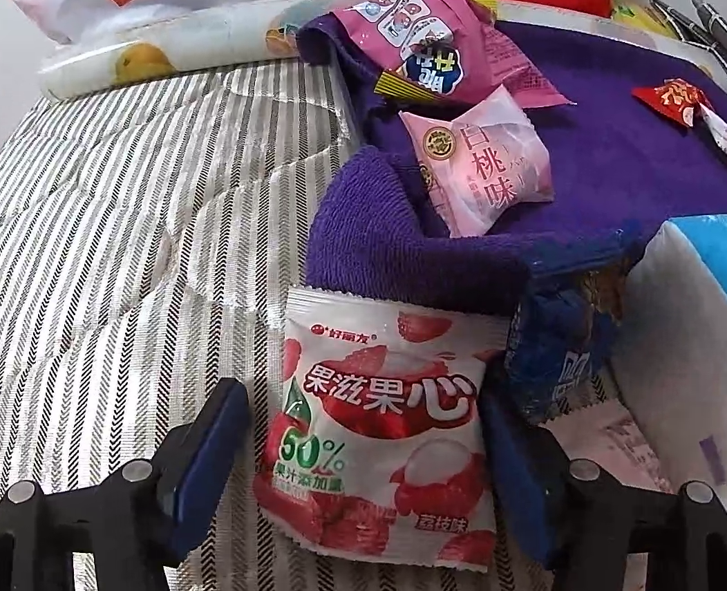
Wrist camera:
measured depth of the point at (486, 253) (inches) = 4.1
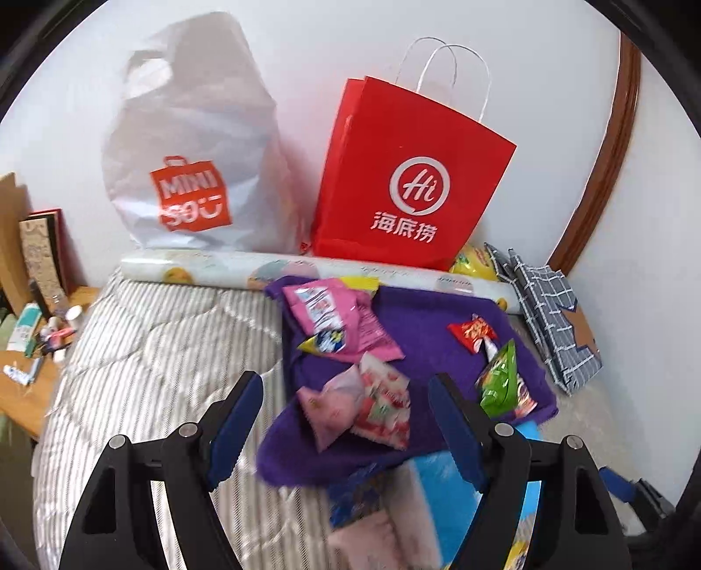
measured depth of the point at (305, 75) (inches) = 11.3
